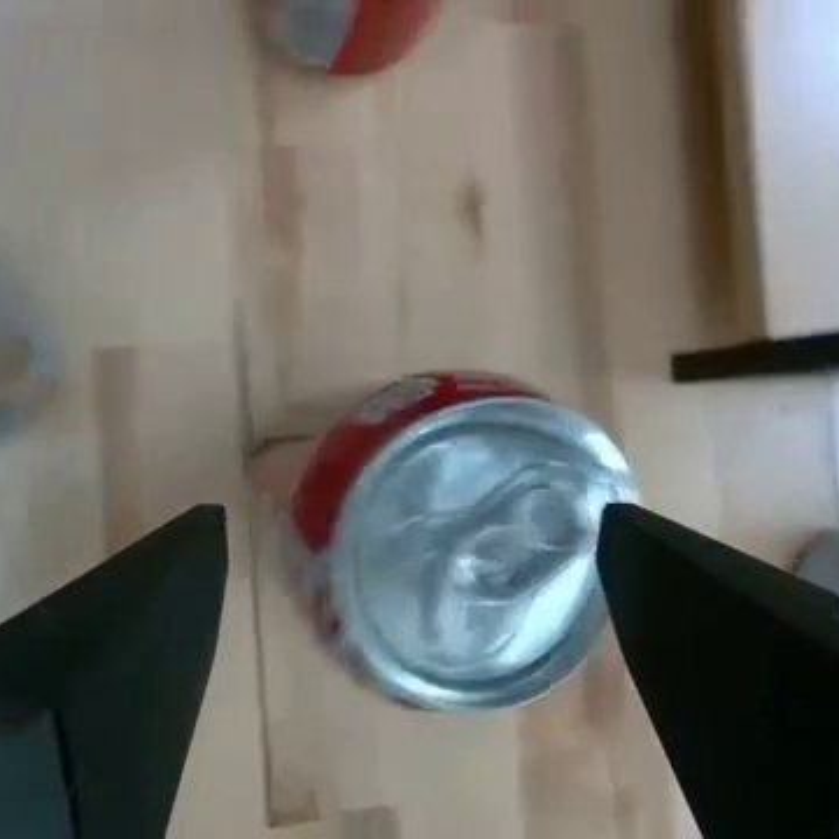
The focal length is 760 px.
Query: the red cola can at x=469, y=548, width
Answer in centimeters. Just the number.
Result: 6.1
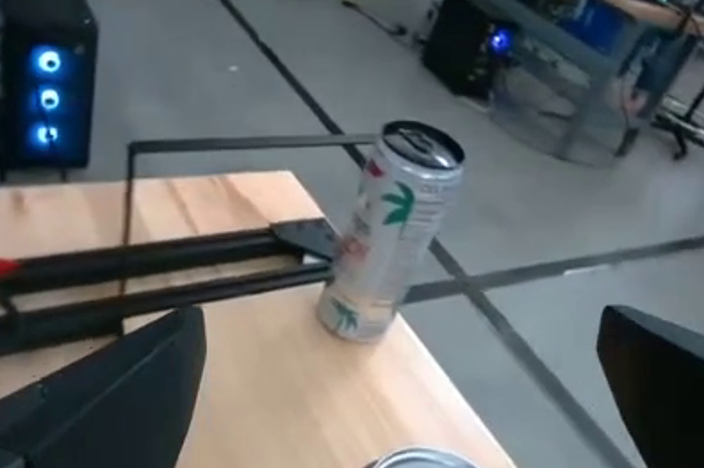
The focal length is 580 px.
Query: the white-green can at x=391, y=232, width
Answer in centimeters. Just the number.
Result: 5.4
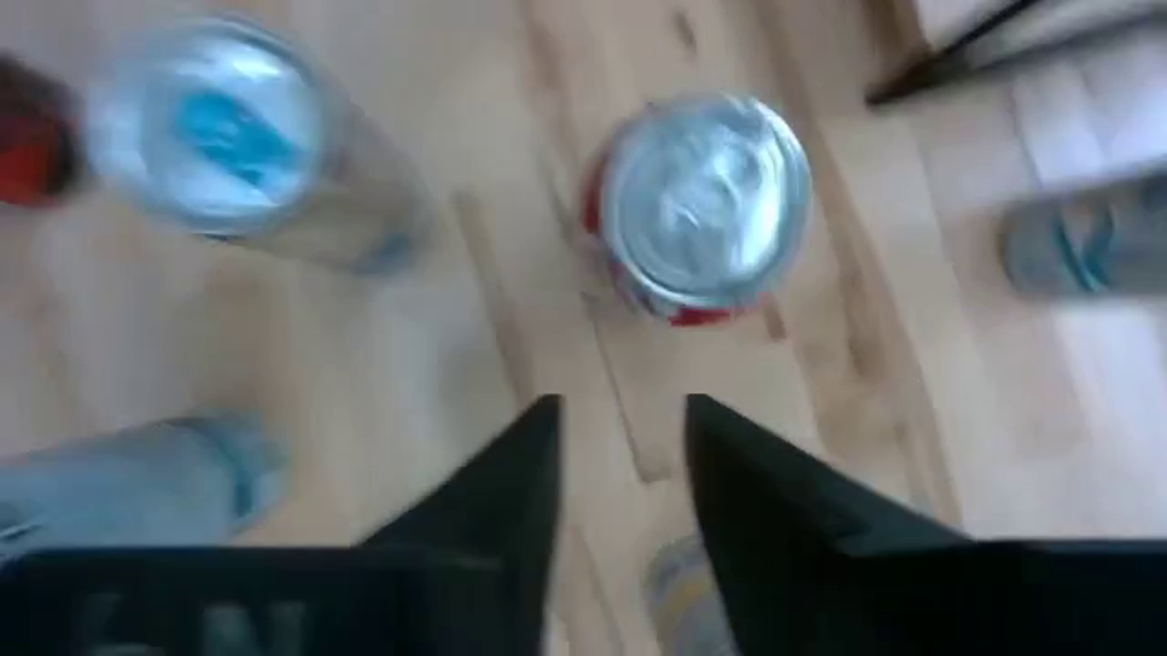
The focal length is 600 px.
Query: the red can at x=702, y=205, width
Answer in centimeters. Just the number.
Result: 5.7
